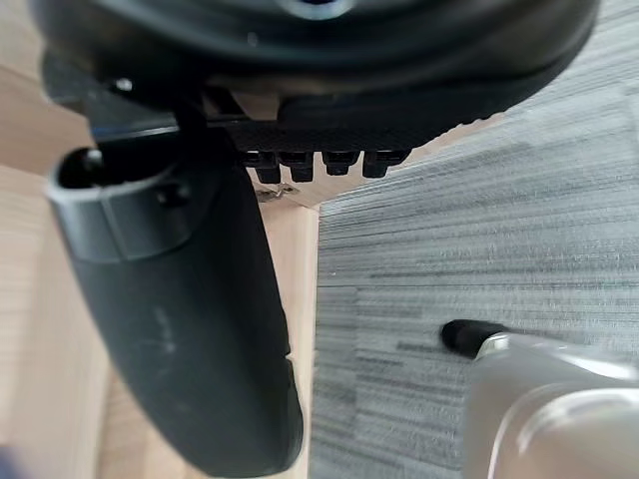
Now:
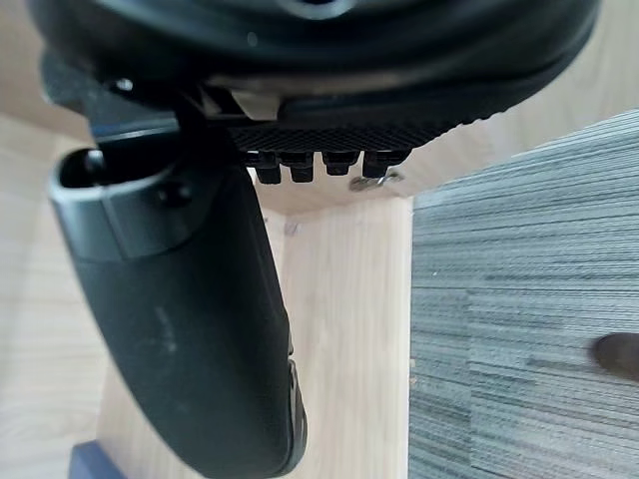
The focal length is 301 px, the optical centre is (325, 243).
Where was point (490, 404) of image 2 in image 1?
[370, 385]
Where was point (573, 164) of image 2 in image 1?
[433, 179]
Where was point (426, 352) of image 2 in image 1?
[326, 343]
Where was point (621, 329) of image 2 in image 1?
[461, 317]
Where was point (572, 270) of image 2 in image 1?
[429, 269]
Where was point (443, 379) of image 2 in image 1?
[337, 366]
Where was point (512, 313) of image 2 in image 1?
[387, 306]
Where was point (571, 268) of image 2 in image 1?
[428, 267]
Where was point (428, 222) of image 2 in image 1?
[330, 228]
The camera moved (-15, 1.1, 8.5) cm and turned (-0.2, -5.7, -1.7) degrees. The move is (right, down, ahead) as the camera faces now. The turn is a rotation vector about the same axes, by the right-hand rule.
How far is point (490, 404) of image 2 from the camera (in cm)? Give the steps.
Match in image 1: (370, 385)
Lens distortion: small
With the camera's turn undone = (370, 385) rotated by (0.2, 5.7, 1.7) degrees = (397, 388)
Parallax in x = 397 - 490 = -93 px
Pixels from centre = 397 - 325 = 72 px
Depth = (focal length · move right - pixels from centre · move ahead) / parallax = (301 · (-15) - 72 · 8.5) / (-93) = (-4515 - 612) / (-93) = -5127 / (-93) = 55.1 cm
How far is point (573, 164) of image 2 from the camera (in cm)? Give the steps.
Match in image 1: (433, 179)
Lens distortion: small
With the camera's turn undone = (433, 179) rotated by (0.2, 5.7, 1.7) degrees = (470, 179)
Parallax in x = 470 - 573 = -103 px
Pixels from centre = 470 - 325 = 145 px
Depth = (focal length · move right - pixels from centre · move ahead) / parallax = (301 · (-15) - 145 · 8.5) / (-103) = (-4515 - 1232.5) / (-103) = -5747.5 / (-103) = 55.8 cm
